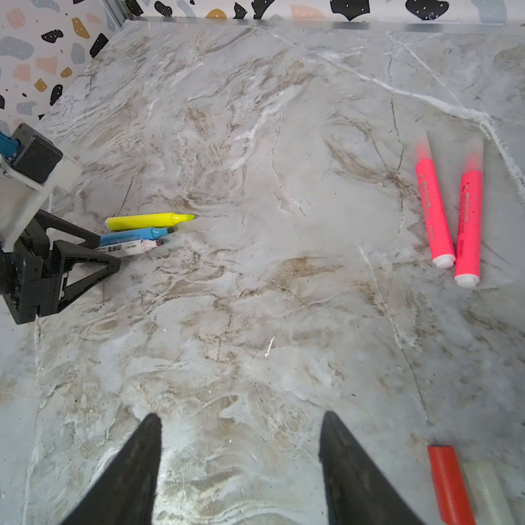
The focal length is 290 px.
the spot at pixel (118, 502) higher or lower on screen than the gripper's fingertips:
Lower
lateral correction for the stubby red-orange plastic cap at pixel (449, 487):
Right 13 cm
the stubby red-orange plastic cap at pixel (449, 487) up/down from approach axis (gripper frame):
Down 11 cm
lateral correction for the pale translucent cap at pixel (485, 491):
Right 15 cm
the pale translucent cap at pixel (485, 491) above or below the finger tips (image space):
Below
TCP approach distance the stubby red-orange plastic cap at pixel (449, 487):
4 cm
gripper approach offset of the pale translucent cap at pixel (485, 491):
4 cm
